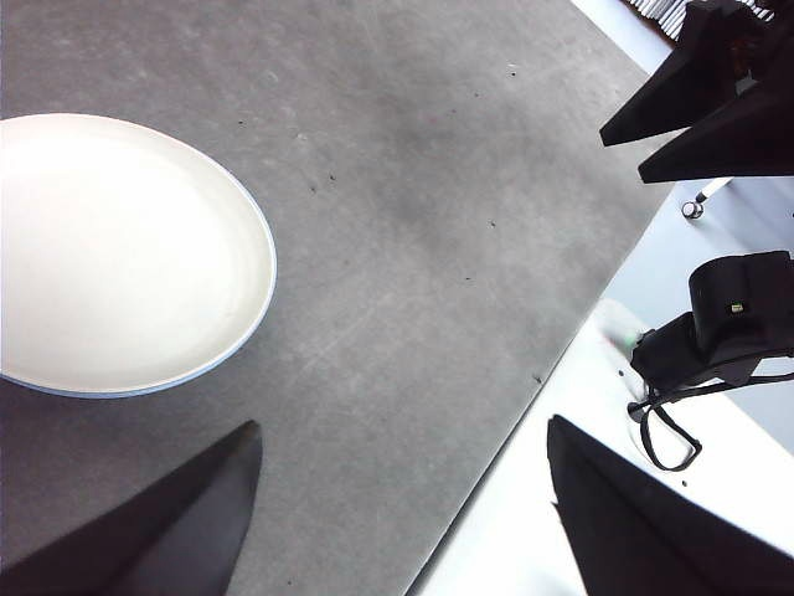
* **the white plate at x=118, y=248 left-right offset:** Left by 183 millimeters.
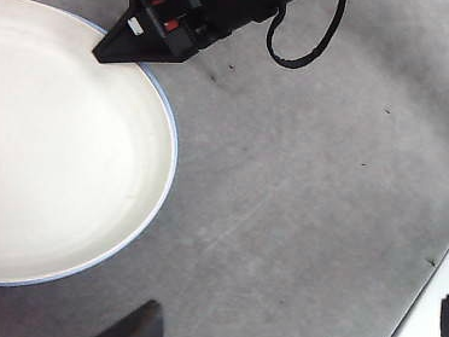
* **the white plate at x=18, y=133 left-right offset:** Left by 180 millimeters.
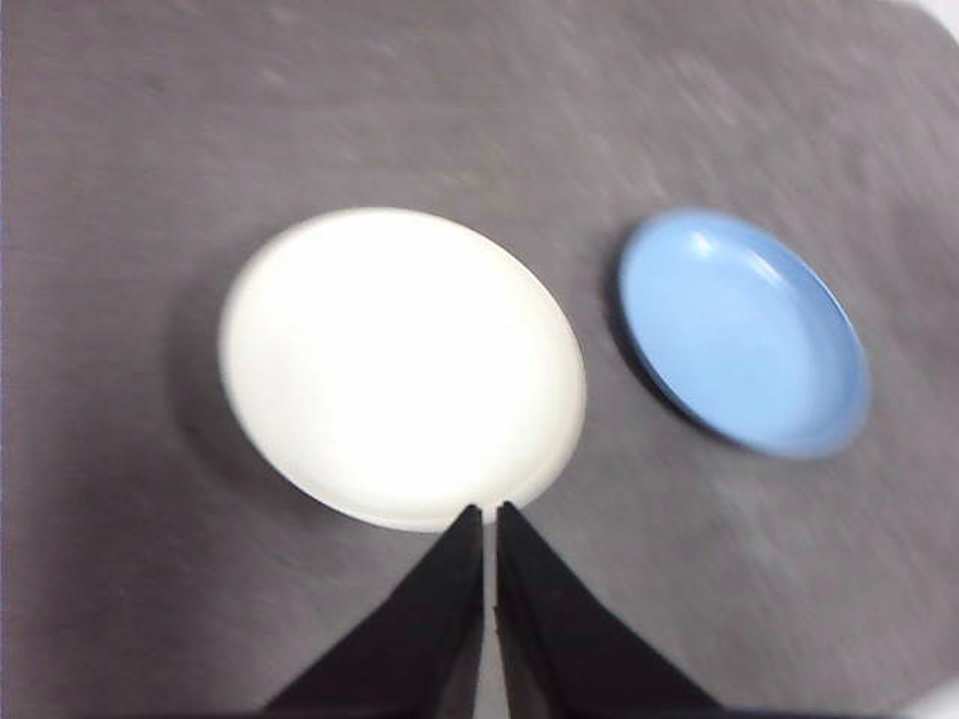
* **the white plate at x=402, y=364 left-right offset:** Left by 53 millimeters.
